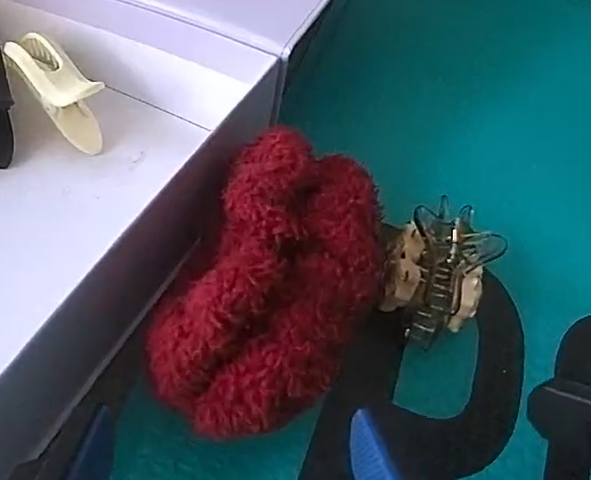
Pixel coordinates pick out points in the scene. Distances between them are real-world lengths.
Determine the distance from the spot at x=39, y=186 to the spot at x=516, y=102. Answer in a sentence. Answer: The vector from the spot at x=39, y=186 to the spot at x=516, y=102 has a length of 27.8 cm.
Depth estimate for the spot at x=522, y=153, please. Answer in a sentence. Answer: The camera's distance to the spot at x=522, y=153 comes out to 29.1 cm.
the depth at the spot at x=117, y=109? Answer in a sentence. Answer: In camera coordinates, the spot at x=117, y=109 has a depth of 25.4 cm.
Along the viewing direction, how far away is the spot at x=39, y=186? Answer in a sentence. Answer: From the viewpoint of this photo, the spot at x=39, y=186 is 22.0 cm away.
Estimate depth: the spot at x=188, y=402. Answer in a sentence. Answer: The image puts the spot at x=188, y=402 at a depth of 13.8 cm.
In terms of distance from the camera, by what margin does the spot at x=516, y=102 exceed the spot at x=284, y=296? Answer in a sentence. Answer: Behind the spot at x=284, y=296, at a greater camera distance, sits the spot at x=516, y=102, by 17.4 cm.
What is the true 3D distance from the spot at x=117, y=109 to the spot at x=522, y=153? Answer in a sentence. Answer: Between the spot at x=117, y=109 and the spot at x=522, y=153, the distance is 22.0 cm.
